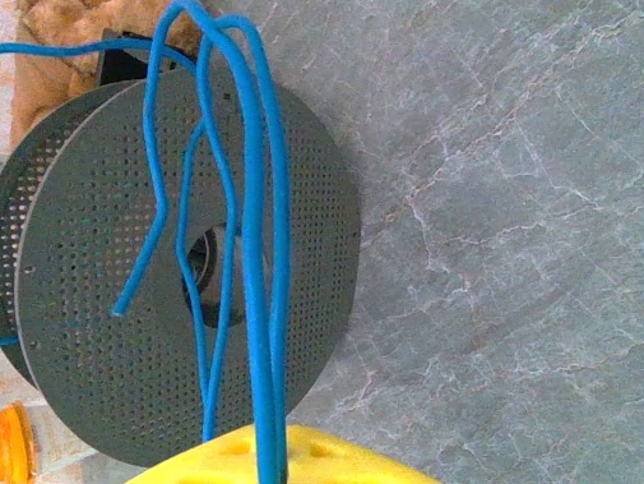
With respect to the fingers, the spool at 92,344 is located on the left.
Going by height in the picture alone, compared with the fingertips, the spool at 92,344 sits higher.
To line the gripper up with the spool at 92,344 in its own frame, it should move 8.5 centimetres left and 5.4 centimetres down.
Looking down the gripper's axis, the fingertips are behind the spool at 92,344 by 11.1 centimetres.
